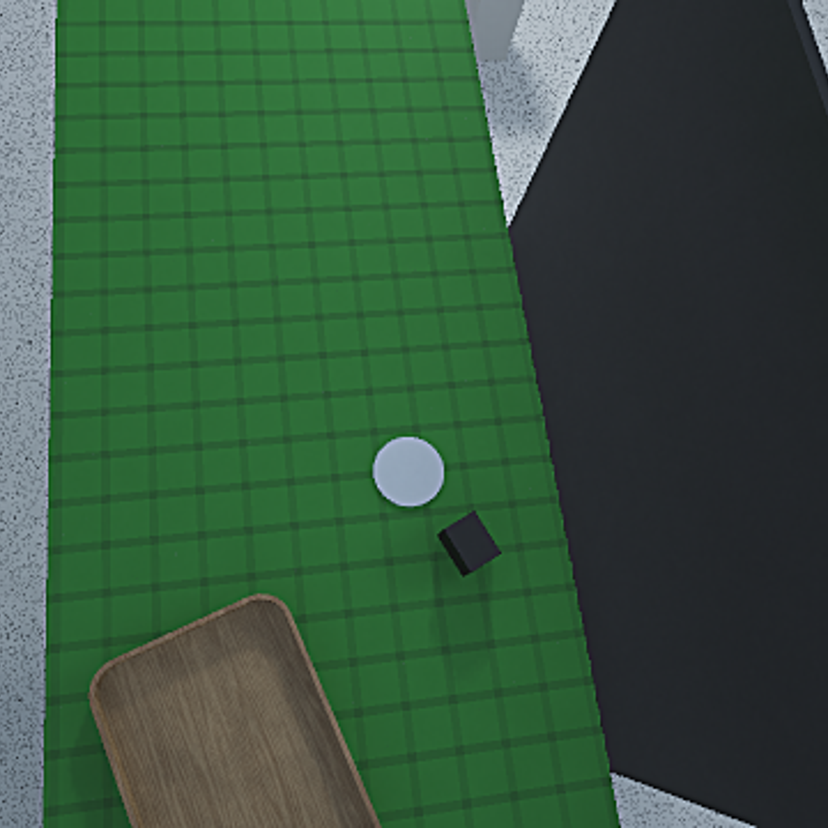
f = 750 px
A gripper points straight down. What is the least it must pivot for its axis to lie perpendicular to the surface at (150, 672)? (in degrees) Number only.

0

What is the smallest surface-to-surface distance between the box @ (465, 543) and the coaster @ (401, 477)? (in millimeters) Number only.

42

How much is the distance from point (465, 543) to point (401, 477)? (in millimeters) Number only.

125

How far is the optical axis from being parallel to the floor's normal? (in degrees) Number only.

20

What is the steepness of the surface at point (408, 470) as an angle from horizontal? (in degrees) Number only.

0

